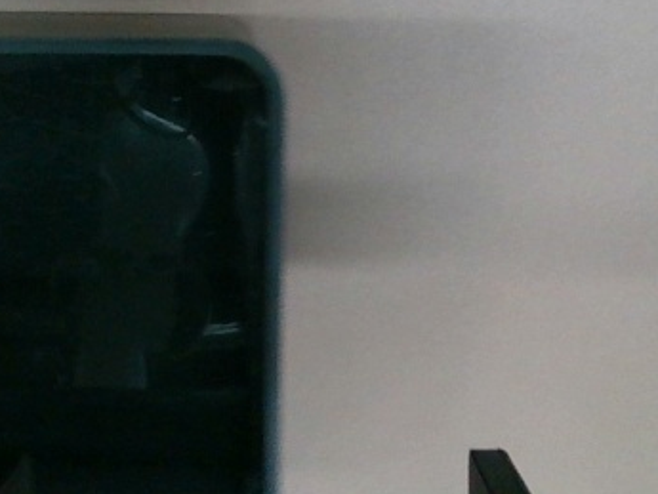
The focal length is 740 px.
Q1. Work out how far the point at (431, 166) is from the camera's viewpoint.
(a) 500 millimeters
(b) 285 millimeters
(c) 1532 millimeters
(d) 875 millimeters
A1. (b)

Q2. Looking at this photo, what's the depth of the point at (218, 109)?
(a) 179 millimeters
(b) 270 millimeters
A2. (b)

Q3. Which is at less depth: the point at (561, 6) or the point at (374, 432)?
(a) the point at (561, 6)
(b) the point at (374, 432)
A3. (a)

